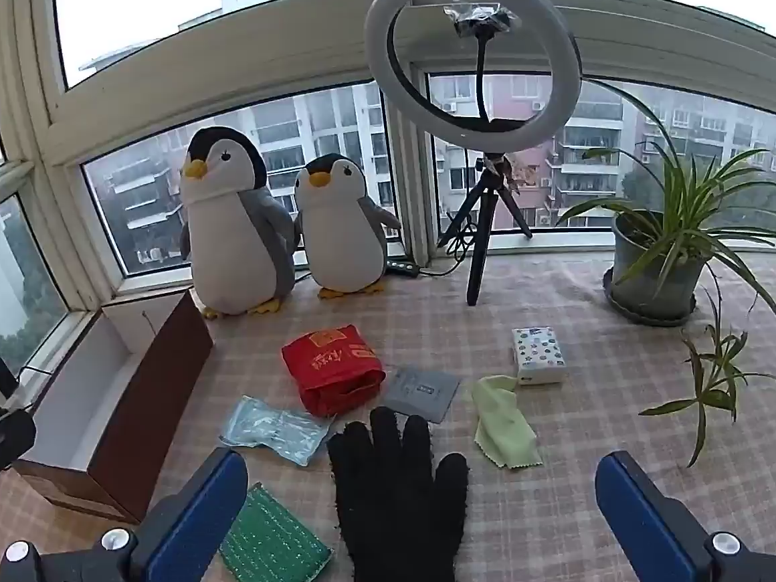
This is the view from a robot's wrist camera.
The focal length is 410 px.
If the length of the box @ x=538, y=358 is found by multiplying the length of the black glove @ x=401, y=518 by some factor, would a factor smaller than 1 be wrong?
No
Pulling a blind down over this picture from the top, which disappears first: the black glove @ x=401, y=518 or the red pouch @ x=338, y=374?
The red pouch
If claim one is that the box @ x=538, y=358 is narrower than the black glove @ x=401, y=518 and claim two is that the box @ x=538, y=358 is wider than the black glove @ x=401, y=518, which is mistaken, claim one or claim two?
Claim two
